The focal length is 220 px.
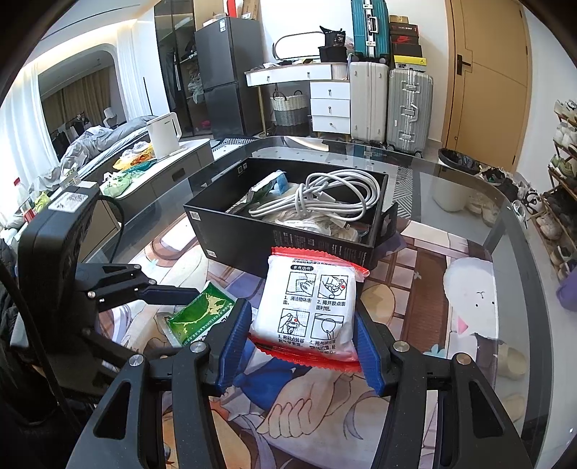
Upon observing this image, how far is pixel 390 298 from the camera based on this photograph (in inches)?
7.69

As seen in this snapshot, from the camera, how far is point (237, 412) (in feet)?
0.428

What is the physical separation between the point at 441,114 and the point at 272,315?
7.895ft

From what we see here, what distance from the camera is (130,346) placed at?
0.163m

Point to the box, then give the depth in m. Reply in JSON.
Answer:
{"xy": [285, 231], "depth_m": 0.164}

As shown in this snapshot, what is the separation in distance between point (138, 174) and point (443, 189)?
1.136m

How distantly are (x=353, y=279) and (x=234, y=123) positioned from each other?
7.990ft

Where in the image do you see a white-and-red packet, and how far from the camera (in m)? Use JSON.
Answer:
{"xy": [308, 312], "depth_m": 0.106}

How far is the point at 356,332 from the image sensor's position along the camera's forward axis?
0.326 ft

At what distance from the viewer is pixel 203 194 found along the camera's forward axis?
0.726 feet

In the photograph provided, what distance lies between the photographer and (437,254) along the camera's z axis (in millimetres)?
230

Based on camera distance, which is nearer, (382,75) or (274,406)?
(274,406)

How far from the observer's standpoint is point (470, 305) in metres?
0.176

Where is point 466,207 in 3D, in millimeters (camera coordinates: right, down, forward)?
(310, -79, 319)

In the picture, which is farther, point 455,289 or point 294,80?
point 294,80

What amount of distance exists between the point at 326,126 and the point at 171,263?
1905 mm

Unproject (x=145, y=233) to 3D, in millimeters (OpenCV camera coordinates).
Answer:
(-262, -27, 311)

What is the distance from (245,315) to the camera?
101 mm

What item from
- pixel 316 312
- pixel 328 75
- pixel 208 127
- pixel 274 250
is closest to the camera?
pixel 316 312
